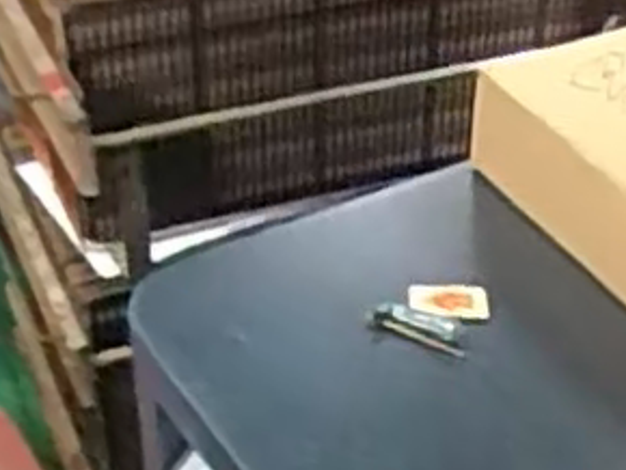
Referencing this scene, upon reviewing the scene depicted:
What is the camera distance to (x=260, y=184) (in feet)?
4.976

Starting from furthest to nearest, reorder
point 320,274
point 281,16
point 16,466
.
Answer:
1. point 281,16
2. point 16,466
3. point 320,274

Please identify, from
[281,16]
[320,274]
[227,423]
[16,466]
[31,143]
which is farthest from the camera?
[31,143]

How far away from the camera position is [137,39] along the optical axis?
4.501 ft

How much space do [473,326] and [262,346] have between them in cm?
13.6

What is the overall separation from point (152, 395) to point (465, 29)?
676 mm

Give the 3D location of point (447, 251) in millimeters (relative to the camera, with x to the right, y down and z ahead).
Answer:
(94, 11, 981)

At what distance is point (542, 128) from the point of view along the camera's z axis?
0.974 m

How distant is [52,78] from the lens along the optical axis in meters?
1.276

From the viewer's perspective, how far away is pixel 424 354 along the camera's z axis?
89.4 cm

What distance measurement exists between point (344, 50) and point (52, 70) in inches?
11.70

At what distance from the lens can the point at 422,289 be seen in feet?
3.024

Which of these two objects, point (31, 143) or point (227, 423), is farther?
point (31, 143)

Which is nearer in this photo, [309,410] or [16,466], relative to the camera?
[309,410]

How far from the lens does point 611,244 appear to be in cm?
93.1

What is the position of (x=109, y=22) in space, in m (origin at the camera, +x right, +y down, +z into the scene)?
(-0.189, -0.197, 1.355)

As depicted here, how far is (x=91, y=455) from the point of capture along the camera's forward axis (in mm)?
1580

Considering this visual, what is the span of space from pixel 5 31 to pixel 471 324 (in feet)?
2.178

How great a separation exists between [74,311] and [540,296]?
61.1 centimetres

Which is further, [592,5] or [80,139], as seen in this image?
[592,5]

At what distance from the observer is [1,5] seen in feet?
4.598

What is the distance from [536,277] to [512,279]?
0.059ft

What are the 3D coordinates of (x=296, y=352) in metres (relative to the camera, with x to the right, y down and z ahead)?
(-0.010, 0.075, 0.905)
